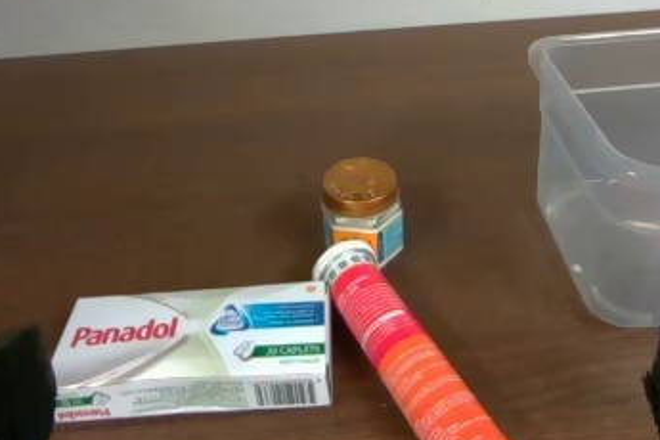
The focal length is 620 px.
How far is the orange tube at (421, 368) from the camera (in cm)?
25.2
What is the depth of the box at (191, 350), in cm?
27.8
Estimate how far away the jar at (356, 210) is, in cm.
32.6
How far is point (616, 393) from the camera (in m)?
0.27
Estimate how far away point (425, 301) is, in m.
0.32
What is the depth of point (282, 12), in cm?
61.6
